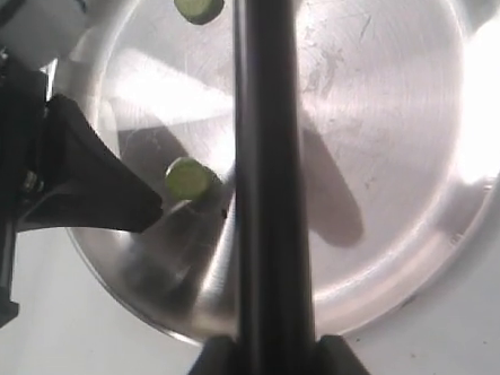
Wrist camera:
(1) Ignore everything else; how wide is the vegetable seen at (190, 179), in inches? Roughly is fine. Number only.
Solution: 1
